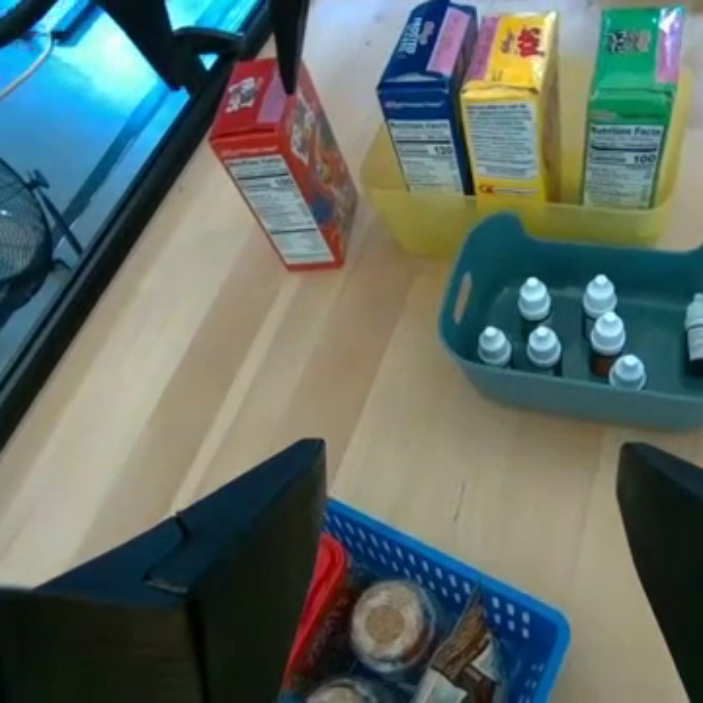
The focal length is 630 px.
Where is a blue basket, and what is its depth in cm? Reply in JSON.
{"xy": [530, 625], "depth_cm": 26.3}
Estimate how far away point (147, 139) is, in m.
2.058
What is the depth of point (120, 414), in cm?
42.1
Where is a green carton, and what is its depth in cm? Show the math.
Pixel: (643, 30)
Edges: (590, 98), (670, 111)
Apparent size = √((670 − 590)² + (111 − 98)²) = 81 px
Actual size ≈ 3.8 cm
Distance from the camera = focal length × actual size ÷ apparent size = 630 × 3.8 ÷ 81 = 29.6 cm
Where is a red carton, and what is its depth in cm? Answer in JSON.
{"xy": [274, 143], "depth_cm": 35.1}
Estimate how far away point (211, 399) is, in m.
0.412
